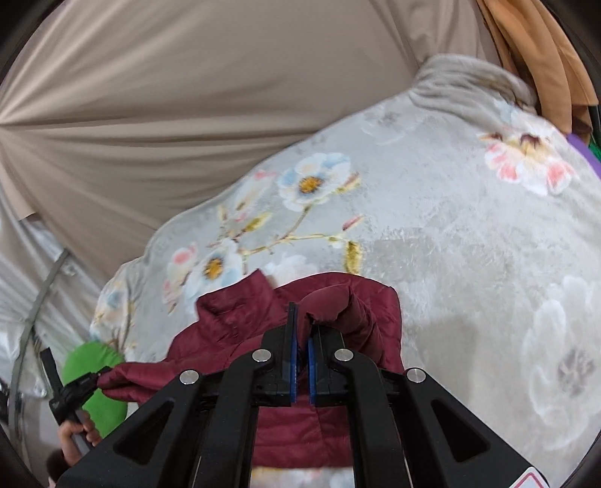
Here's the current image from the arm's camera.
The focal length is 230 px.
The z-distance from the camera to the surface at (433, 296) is 27 cm.
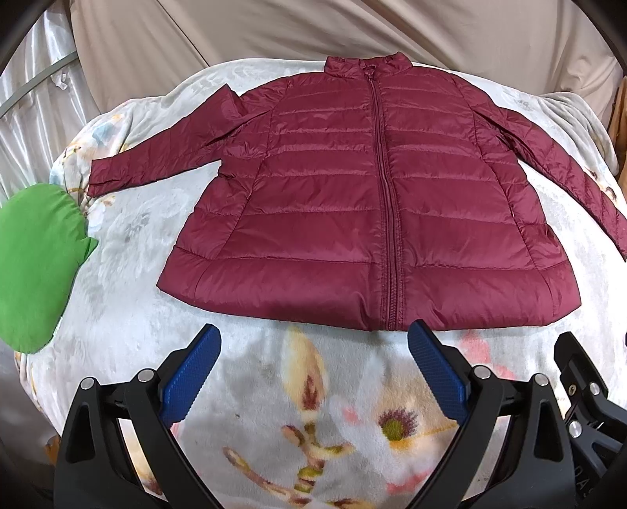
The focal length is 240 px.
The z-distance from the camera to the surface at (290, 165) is 31 cm.
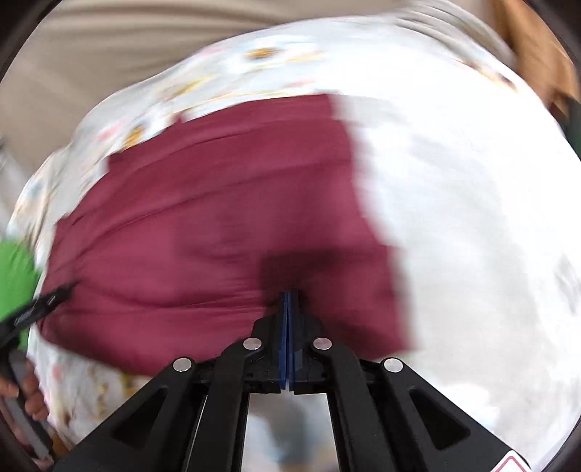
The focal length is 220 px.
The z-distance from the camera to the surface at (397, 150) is 21 cm.
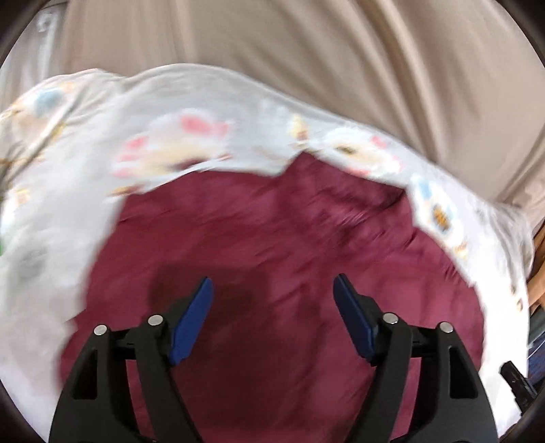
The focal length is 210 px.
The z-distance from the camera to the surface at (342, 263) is 18 cm.
